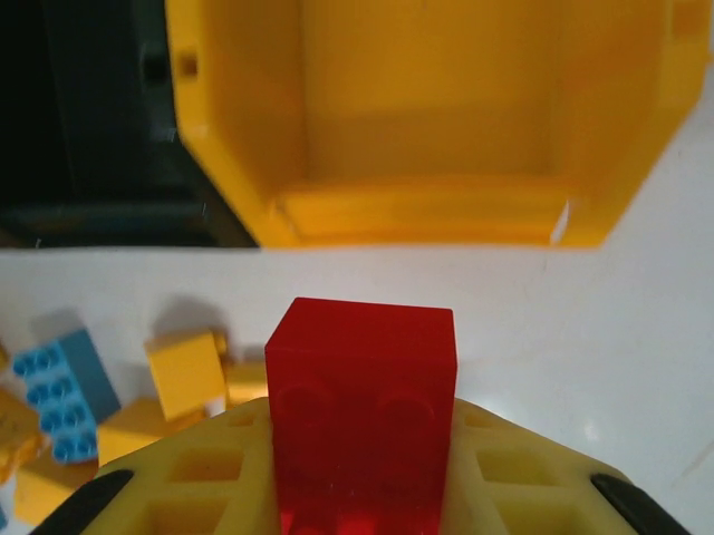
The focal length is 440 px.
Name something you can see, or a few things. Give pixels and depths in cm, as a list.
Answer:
- red studded plastic brick [360, 379]: 6.9 cm
- yellow-orange open plastic bin [424, 212]: 14.4 cm

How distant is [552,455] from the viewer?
2.68 inches

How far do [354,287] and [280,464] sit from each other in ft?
0.439

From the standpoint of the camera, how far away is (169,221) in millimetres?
163

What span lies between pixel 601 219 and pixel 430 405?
95 mm

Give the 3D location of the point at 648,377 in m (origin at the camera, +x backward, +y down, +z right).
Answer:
(-0.179, 0.045, 0.122)

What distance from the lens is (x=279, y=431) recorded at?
0.075 m

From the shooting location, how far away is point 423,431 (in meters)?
0.071

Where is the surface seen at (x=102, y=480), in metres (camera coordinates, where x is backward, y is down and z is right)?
(-0.061, 0.030, -0.036)

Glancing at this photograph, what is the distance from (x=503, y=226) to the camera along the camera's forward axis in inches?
5.71

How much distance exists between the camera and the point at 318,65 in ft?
0.582

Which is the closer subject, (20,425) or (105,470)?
(105,470)

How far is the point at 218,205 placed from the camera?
14.5 cm

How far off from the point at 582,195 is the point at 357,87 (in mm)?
97

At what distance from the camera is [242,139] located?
5.01 inches

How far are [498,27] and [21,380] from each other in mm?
305

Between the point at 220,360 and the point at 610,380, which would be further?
the point at 220,360

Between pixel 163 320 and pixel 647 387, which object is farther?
pixel 163 320
